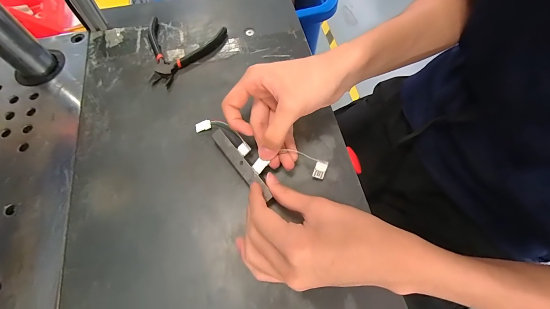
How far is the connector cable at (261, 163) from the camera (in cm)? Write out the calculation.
Edge pixels: (195, 130), (323, 179)
Physical span across the view ≈ 14.7 cm
Span in pixels = √((323 - 195)² + (179 - 130)²) = 137 px
Focal length ≈ 280 px
Depth = focal length · physical span / span in pixels = 280 · 14.7 / 137 = 30.0 cm
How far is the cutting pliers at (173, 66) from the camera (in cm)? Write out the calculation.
Edge pixels: (148, 36), (227, 36)
Physical span across the view ≈ 10.3 cm
Span in pixels = 227 - 148 = 79 px
Depth = focal length · physical span / span in pixels = 280 · 10.3 / 79 = 36.5 cm
